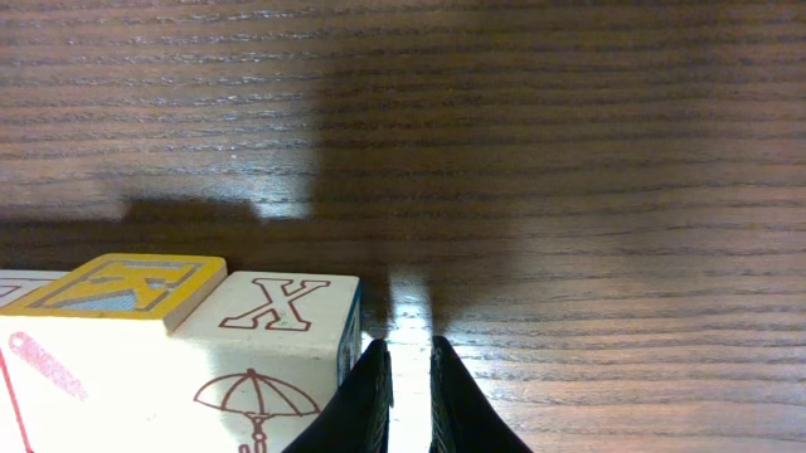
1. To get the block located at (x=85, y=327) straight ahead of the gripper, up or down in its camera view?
up
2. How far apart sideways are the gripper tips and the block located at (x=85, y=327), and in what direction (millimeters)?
57 millimetres left
